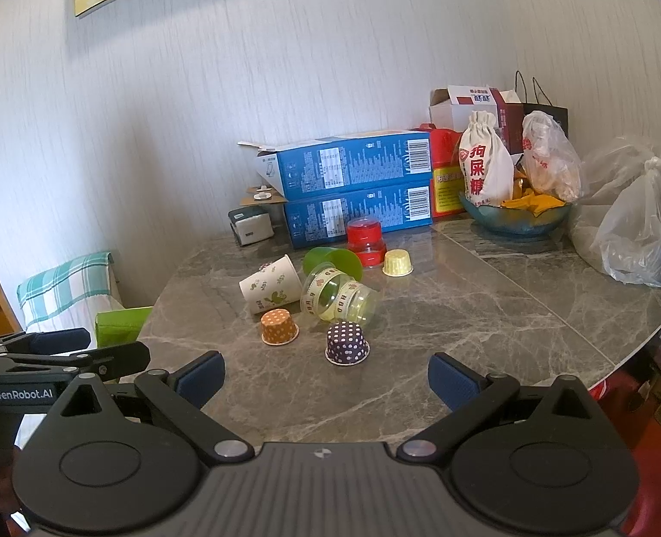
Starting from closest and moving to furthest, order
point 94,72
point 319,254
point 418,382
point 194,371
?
point 194,371 → point 418,382 → point 319,254 → point 94,72

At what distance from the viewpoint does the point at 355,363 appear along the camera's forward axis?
0.343 metres

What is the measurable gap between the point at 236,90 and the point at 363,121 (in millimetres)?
367

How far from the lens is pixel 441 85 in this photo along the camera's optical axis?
2.715ft

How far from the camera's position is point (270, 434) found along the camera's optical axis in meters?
0.271

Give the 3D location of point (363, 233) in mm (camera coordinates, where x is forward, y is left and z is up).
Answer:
(531, -55, 58)

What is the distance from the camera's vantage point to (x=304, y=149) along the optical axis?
0.587 m

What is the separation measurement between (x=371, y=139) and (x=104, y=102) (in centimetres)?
77.6

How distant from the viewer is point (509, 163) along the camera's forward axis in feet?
1.748

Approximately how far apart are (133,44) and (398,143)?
80.2 cm

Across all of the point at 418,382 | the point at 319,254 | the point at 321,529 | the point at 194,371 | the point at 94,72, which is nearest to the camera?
the point at 321,529

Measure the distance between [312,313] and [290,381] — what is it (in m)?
0.100

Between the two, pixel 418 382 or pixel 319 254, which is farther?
pixel 319 254

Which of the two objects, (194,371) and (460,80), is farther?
(460,80)

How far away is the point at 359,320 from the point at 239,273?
324 mm

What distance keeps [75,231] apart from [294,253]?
76.2 cm

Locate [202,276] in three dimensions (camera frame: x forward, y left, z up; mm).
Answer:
(640, 271, -15)

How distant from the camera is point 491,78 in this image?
82.7 cm

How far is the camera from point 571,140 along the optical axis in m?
0.739

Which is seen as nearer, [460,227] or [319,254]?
[319,254]

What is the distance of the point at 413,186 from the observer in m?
0.654

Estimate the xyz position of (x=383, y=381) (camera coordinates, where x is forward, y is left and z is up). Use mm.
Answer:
(311, -54, -116)

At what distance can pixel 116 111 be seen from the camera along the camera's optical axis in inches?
27.20
